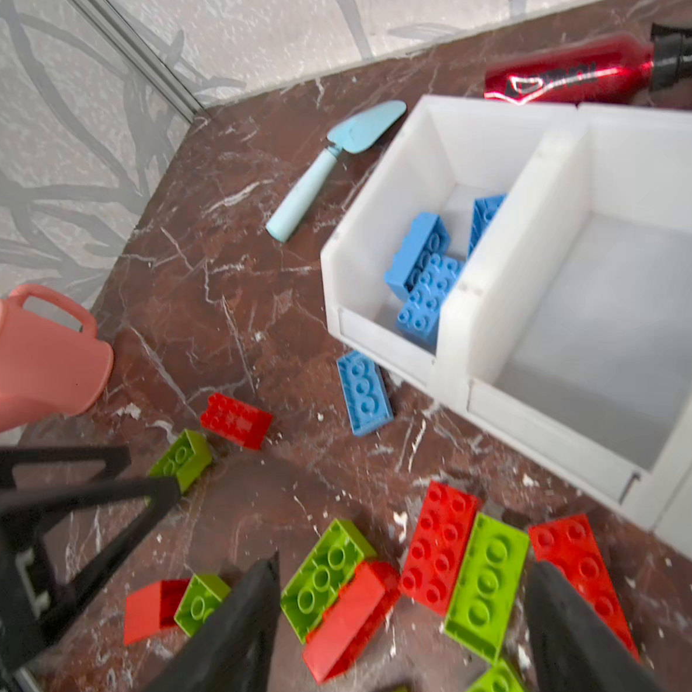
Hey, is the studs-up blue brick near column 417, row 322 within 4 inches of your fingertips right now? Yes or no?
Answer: No
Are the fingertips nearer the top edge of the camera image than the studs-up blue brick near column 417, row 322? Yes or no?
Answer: No
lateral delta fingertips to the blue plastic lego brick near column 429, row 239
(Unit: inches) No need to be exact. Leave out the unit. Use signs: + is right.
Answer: +1
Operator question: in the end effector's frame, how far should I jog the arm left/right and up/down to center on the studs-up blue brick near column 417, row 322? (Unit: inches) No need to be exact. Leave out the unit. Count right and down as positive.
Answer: [+1, +1]
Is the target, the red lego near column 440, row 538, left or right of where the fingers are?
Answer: right
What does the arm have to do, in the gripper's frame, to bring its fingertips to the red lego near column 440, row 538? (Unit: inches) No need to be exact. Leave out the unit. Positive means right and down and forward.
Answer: [+1, +4, +4]
